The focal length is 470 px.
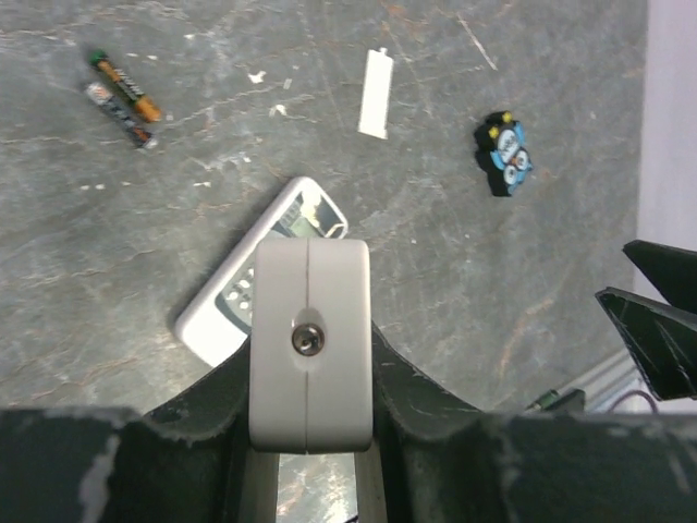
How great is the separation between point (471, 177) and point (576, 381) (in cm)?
35.4

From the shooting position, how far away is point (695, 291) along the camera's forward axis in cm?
36.0

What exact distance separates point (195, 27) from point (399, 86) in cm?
16.6

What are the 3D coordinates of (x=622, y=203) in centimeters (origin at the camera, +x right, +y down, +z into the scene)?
(37.0, -7.9, 65.5)

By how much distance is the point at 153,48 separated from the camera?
253 millimetres

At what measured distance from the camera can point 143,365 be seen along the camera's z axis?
10.60 inches

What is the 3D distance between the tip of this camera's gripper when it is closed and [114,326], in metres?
0.164

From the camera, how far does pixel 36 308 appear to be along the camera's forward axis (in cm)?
23.1

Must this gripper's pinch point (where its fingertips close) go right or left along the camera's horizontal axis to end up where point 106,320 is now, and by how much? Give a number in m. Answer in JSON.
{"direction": "left", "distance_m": 0.125}

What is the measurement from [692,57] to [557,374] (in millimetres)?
451

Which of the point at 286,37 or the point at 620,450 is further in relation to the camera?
the point at 286,37

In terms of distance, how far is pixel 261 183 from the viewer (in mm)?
305

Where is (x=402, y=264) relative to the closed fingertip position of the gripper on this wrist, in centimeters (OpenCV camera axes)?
(5.4, -1.7, 24.8)

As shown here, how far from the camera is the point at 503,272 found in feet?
1.619

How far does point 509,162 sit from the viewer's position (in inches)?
17.49

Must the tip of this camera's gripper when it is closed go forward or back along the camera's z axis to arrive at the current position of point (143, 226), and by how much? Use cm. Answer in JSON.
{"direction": "forward", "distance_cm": 11.2}

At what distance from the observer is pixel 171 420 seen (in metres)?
0.069

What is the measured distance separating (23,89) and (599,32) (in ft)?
1.955

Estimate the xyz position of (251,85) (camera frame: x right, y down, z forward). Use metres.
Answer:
(-0.062, -0.111, 0.293)

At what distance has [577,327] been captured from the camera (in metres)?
0.613

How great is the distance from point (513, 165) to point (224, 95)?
284mm

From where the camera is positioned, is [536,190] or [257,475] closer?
[257,475]

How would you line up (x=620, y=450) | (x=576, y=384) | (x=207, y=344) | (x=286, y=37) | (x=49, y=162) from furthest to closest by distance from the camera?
(x=576, y=384)
(x=286, y=37)
(x=207, y=344)
(x=49, y=162)
(x=620, y=450)

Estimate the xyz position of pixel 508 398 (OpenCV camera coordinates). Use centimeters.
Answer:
(17.5, 15.1, 52.6)

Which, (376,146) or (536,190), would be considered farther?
(536,190)

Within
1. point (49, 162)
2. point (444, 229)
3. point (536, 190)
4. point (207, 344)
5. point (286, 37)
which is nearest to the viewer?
point (49, 162)
